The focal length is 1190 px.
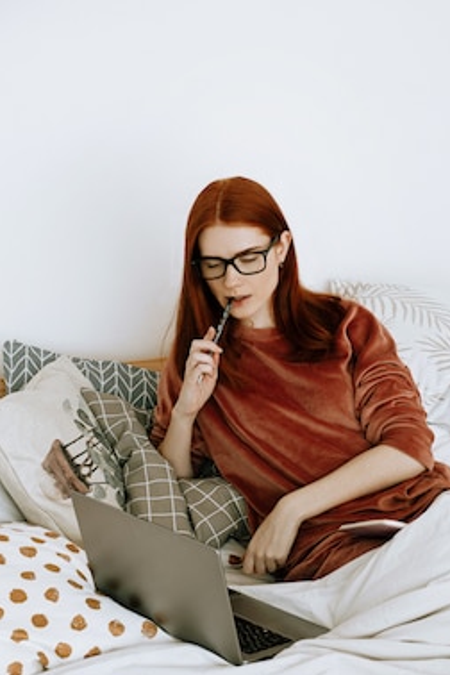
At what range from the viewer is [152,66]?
2.36m

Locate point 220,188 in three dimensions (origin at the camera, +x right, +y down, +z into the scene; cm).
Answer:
(-1, -25, 197)

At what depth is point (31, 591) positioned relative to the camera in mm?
1574

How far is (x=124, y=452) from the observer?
2.00m

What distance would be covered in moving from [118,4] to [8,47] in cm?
25

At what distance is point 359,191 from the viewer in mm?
2672

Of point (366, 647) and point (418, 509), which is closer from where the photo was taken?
point (366, 647)

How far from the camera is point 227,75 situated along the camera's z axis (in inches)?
96.6

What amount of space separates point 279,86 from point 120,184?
430mm

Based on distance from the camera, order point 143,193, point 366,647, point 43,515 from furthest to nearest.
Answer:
point 143,193 → point 43,515 → point 366,647

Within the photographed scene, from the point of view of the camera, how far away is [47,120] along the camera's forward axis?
226 cm

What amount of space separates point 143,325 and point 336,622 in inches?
37.6

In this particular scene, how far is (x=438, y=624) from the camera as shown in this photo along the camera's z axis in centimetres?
148

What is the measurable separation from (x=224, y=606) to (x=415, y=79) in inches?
63.1

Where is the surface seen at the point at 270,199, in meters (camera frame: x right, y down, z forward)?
(0.08, -0.23, 2.00)

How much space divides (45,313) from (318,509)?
741 mm

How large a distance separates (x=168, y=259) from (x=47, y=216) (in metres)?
0.29

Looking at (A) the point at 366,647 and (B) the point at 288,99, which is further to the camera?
(B) the point at 288,99

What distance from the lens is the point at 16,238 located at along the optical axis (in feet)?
7.44

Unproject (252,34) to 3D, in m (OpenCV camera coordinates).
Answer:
(0.06, -0.63, 2.47)

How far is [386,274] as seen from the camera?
8.99 ft

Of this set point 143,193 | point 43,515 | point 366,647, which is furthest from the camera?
point 143,193

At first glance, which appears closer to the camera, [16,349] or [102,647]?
[102,647]
